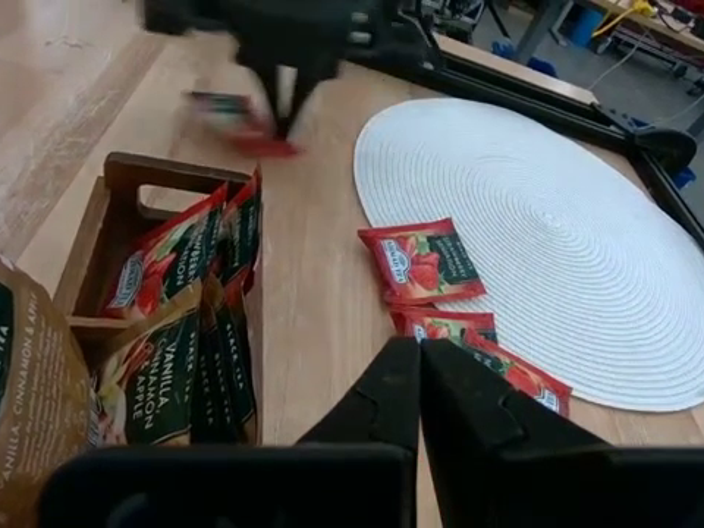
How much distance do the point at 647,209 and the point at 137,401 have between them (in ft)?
1.72

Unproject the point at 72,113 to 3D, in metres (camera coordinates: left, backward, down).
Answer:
(0.186, -0.320, -0.100)

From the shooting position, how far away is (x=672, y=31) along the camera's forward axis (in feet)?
6.35

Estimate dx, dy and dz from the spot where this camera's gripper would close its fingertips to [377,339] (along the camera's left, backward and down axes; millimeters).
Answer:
(0, -166, 25)

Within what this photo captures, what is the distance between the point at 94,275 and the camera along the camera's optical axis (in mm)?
199

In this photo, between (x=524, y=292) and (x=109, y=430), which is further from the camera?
(x=524, y=292)

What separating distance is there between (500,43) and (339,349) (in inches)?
122.93

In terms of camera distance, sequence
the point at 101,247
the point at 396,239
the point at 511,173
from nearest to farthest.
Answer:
the point at 101,247
the point at 396,239
the point at 511,173

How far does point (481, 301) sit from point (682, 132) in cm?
44.4

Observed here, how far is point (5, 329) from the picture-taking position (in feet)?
0.39

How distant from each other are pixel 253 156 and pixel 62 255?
14.9cm

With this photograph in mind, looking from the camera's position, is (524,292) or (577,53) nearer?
(524,292)

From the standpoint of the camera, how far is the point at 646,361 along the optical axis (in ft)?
1.08

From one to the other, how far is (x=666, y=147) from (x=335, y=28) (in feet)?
1.68

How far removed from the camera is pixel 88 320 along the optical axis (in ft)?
0.60

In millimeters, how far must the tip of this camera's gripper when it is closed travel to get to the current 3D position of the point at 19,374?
98

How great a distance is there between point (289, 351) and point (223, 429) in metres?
0.10

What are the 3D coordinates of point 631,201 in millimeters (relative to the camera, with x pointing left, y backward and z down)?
(-300, -493, -67)

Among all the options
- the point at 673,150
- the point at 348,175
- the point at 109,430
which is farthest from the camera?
the point at 673,150

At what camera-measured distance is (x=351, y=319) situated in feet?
0.91

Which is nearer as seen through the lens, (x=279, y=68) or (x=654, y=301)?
(x=279, y=68)

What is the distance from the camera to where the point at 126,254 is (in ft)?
0.73

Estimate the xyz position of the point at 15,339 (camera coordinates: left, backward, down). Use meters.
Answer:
(0.085, -0.122, 0.019)

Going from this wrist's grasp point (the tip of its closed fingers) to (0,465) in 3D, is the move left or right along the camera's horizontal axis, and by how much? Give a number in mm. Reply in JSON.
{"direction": "left", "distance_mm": 92}

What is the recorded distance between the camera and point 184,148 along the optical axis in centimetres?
33.2

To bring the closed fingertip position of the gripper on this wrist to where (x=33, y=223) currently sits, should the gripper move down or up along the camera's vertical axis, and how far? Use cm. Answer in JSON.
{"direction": "up", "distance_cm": 4.0}

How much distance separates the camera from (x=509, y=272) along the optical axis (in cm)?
35.1
